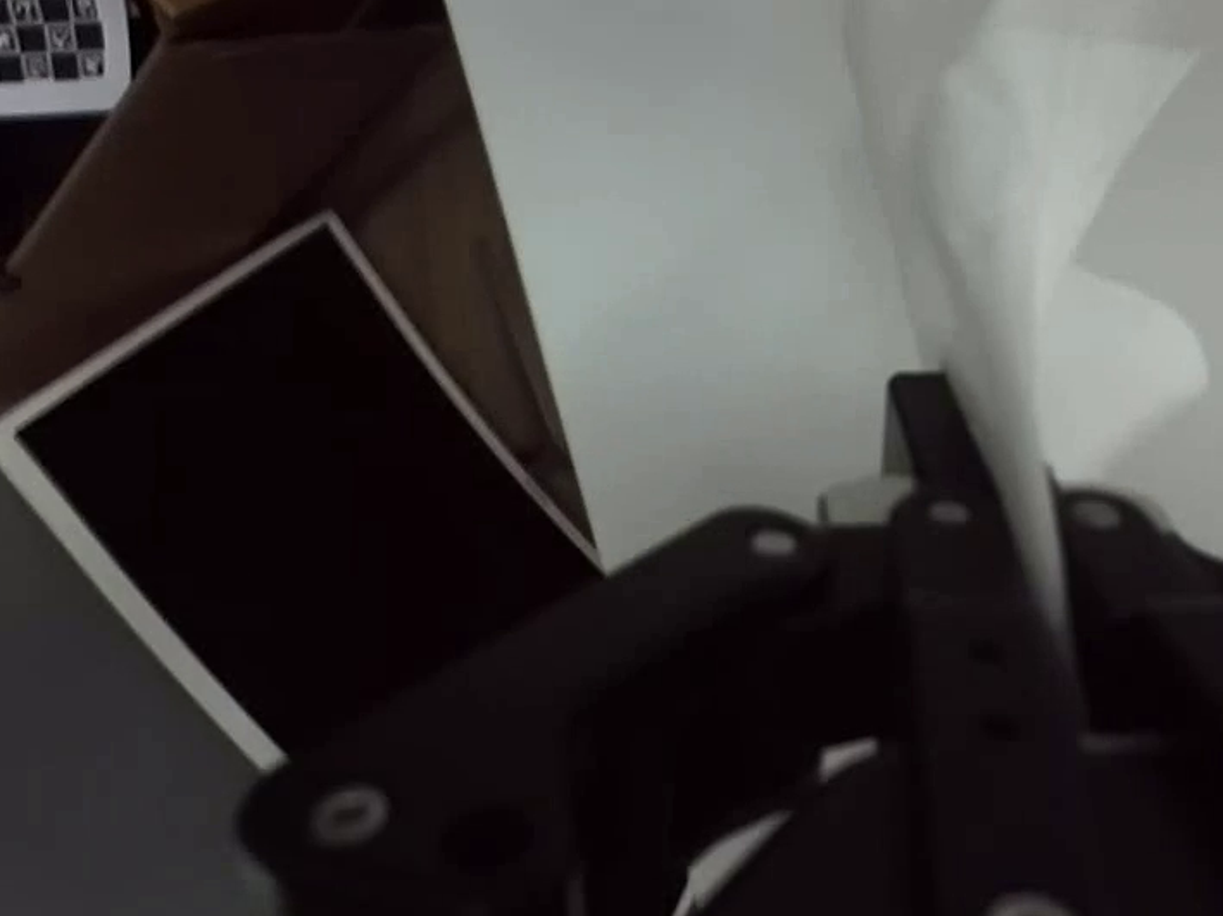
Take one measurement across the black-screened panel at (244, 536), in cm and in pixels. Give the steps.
Physical size: about 41.6 cm
Endpoints: (130, 625), (451, 377)
Apparent size = sqrt((451 - 130)^2 + (625 - 377)^2) = 406 px
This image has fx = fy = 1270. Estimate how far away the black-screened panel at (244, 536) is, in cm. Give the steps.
Depth = focal length * physical size / apparent size = 1270 * 41.6 / 406 = 130.1 cm
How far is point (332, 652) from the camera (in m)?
1.204
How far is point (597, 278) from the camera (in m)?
0.443
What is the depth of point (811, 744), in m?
0.125
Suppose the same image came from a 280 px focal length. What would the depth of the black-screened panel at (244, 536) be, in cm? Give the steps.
Depth = focal length * physical size / apparent size = 280 * 41.6 / 406 = 28.7 cm
